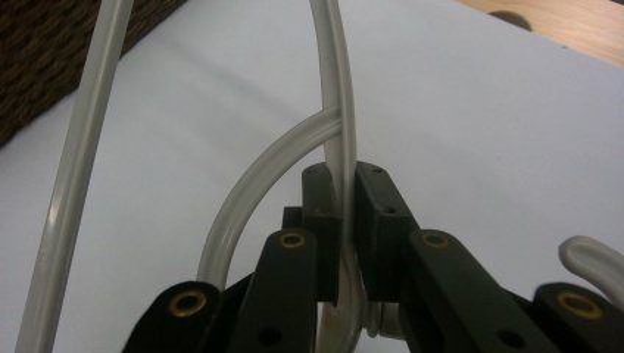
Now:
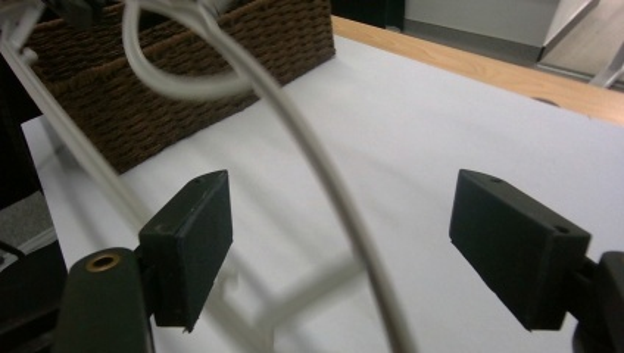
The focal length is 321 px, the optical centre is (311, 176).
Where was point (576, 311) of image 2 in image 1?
on the gripper
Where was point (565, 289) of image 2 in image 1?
on the gripper
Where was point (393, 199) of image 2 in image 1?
hidden
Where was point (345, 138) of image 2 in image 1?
[263, 101]
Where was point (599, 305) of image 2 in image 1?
on the gripper
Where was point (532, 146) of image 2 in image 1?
[496, 99]
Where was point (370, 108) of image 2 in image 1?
[294, 47]
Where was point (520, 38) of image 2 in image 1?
out of view
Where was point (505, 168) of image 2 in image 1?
[463, 136]
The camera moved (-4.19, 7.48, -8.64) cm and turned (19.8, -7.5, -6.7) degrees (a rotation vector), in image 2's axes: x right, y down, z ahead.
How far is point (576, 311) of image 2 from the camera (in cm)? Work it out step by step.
In image 1: it moves with the camera, so can't triangulate
Depth by eye ≈ 6.8 cm
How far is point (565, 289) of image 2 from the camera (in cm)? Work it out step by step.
In image 1: it moves with the camera, so can't triangulate
Depth by eye ≈ 7.0 cm
